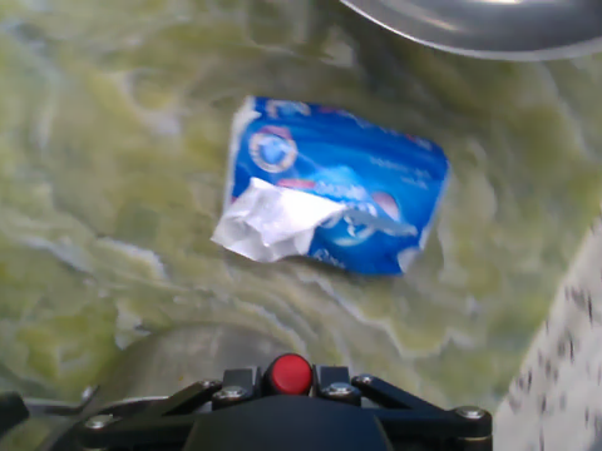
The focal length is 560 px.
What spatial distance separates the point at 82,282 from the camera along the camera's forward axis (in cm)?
46.6

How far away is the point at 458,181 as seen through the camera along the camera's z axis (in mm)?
419

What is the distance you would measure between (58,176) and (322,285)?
22.1 centimetres

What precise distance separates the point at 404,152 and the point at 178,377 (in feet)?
0.686

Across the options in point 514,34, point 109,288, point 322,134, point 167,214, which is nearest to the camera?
point 514,34

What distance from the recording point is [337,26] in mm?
377

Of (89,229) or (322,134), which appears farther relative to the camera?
(89,229)

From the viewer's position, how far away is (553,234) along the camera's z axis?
1.422ft

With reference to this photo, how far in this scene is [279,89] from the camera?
0.395 m

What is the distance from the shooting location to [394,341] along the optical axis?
477mm

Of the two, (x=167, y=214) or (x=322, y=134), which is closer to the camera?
(x=322, y=134)

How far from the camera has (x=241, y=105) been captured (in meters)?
0.401

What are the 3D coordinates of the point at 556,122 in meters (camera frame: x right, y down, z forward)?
(0.178, -0.072, 0.399)

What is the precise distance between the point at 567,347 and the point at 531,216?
114mm

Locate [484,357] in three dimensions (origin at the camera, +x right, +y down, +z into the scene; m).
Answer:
(0.154, 0.111, 0.479)

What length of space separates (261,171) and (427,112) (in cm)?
12.4

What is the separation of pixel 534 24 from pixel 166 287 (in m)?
0.329

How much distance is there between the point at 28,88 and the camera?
0.400m

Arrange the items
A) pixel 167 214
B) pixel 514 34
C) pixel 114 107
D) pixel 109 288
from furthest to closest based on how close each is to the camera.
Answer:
pixel 109 288
pixel 167 214
pixel 114 107
pixel 514 34

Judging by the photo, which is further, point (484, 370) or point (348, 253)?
point (484, 370)

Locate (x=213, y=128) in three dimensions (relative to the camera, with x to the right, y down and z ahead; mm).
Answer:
(-63, -70, 409)

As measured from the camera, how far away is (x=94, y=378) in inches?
18.94

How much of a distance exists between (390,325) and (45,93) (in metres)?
0.318
